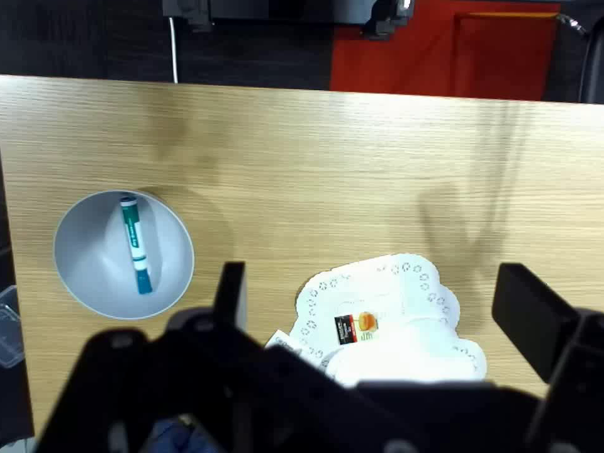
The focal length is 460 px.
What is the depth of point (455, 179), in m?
0.627
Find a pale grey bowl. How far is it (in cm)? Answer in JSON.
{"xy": [92, 252], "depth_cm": 61.7}
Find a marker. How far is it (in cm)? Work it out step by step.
Pixel: (126, 202)
Opposite edges: (127, 196), (146, 293)
Apparent size = sqrt((146 - 127)**2 + (293 - 196)**2) = 99 px
True size ~ 13.5 cm
Distance = focal length * true size / apparent size = 460 * 13.5 / 99 = 62.7 cm
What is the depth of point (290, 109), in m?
0.592
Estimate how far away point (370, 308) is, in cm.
67.2
